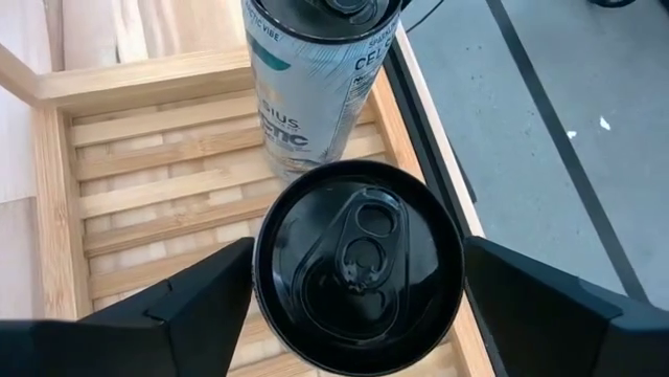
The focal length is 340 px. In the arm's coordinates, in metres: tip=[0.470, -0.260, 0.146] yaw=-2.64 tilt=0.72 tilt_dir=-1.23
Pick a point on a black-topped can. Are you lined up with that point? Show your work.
Black-topped can: at (359, 274)
Going straight down, the gripper lands at: (364, 249)
Offset right in the image ≈ -0.004 m
Offset up in the image ≈ -0.009 m
Image right, in the arm's axes = (cos(yaw), sin(yaw)) = (cos(-2.64), sin(-2.64)) = (-0.877, -0.481)
Image up, in the arm's axes = (-sin(yaw), cos(yaw)) = (0.481, -0.877)
Move = offset right · image right + offset up · image up = -0.004 · (-0.877, -0.481) + (-0.009) · (0.481, -0.877) = (-0.001, 0.010) m
Goal = tip + move = (0.470, -0.260) + (-0.001, 0.010) = (0.469, -0.250) m
Length of the move = √((-0.001)² + 0.010²) = 0.010 m
Lined up (within 0.02 m)? 0.010 < 0.02, so yes
